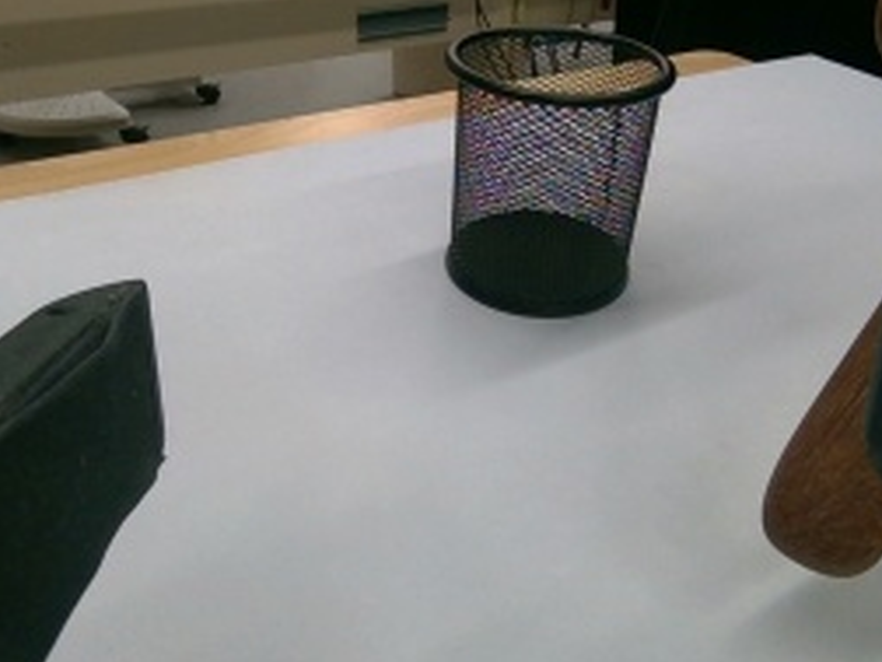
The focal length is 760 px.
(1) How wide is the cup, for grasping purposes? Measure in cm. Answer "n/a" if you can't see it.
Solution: 7.5 cm
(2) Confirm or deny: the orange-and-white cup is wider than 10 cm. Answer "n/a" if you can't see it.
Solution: n/a
